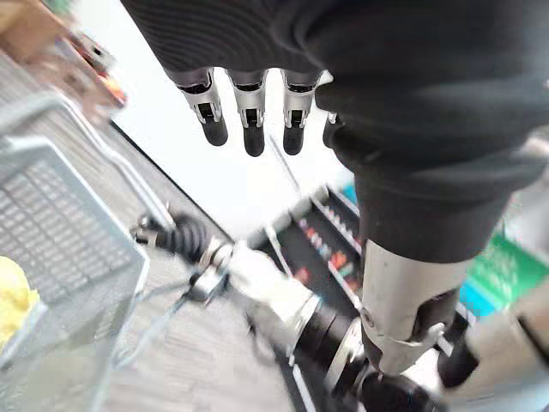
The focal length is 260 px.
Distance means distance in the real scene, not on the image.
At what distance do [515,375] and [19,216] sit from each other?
0.621 meters

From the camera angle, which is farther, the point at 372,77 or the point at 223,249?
the point at 223,249

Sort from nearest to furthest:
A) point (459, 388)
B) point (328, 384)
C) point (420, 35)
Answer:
point (420, 35)
point (459, 388)
point (328, 384)

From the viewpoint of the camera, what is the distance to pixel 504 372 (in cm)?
19.4

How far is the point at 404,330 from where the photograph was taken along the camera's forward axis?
0.109 metres

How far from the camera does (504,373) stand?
0.194 metres

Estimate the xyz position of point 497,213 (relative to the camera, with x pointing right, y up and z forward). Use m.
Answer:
(0.054, 0.000, 0.066)

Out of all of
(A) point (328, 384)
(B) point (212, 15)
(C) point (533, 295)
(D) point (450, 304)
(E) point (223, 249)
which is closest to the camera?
(B) point (212, 15)

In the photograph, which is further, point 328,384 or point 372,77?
point 328,384

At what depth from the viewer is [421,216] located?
0.224 ft

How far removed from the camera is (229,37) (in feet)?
0.234

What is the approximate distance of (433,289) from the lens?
0.086 metres

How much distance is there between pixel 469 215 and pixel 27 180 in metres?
0.529

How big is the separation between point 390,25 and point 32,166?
1.642 ft

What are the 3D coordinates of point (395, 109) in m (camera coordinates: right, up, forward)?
(0.023, 0.021, 0.053)

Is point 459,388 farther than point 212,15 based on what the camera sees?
Yes

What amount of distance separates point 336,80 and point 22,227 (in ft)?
1.774

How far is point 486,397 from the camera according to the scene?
0.210 m

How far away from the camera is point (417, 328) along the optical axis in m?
0.106

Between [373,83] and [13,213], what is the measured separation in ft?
1.791

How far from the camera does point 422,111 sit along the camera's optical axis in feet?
0.164

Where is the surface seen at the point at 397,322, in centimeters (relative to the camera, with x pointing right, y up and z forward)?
(4.7, -4.4, 10.7)

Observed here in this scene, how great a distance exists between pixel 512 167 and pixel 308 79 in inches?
3.70
